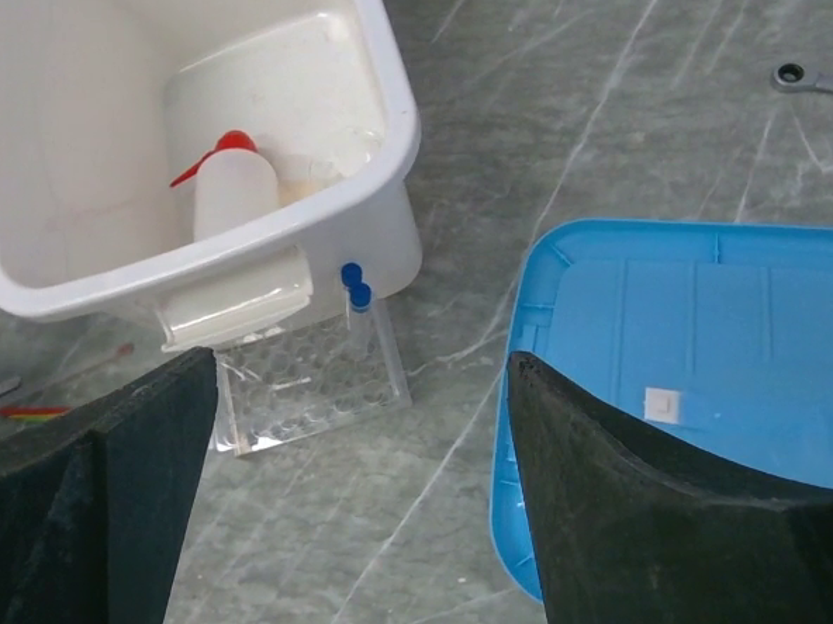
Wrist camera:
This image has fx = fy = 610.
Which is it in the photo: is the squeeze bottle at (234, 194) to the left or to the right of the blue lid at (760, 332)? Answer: Left
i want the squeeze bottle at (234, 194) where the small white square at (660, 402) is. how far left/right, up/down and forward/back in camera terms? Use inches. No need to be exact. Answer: Right by 10 inches; down by 5 inches; back by 2 inches
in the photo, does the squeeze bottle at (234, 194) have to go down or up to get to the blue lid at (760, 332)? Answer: Down
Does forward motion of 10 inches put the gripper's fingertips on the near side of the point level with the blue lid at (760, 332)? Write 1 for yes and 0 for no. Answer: 0
